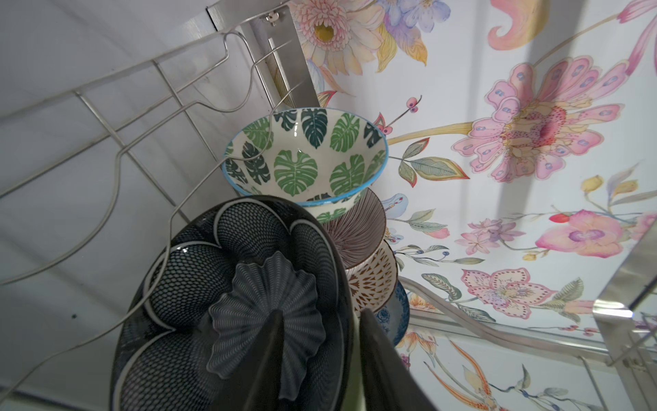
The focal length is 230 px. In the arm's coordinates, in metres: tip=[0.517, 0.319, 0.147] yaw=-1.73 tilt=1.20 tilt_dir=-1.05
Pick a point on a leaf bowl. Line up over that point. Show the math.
Leaf bowl: pixel (322, 159)
Where the gripper would land: (140, 293)
Gap right in the picture: about 0.093 m
Gap up in the picture: about 0.099 m
Picture right, in the arm's axes = (cos(yaw), sin(yaw)) = (cos(-1.73), sin(-1.73)) = (-0.159, -0.987)
Picture up, in the arm's axes = (-sin(yaw), cos(yaw)) = (0.987, -0.159)
Move = gap right * picture right + gap up * picture up = 0.093 * (-0.159, -0.987) + 0.099 * (0.987, -0.159) = (0.083, -0.108) m
Goal = tip + move = (0.517, 0.319) + (0.083, -0.108) = (0.600, 0.211) m
Length of the move = sqrt(0.083^2 + (-0.108)^2) = 0.136 m
Lined up already (within 0.02 m)? 0.136 >= 0.02, so no
